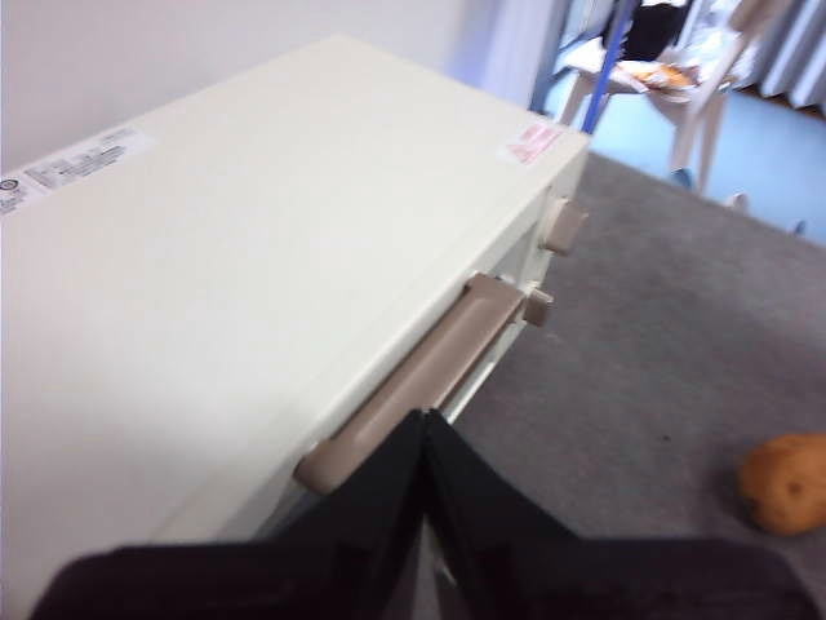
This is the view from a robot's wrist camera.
Need the left-right offset of the potato at (784, 470) wrt the fingertips. [m] Right by 0.238 metres
Tell me how much farther the gripper must advance to line up with the bar handle at (426, 380). [m] 0.106 metres
To aim the TCP right at the potato at (784, 470), is that up or down in the image? Down
In the direction the gripper is pointing, how far off is the potato at (784, 470), in m? 0.223 metres
Verify: TCP axis passes within 0.02 metres of the bar handle at (426, 380). Nope
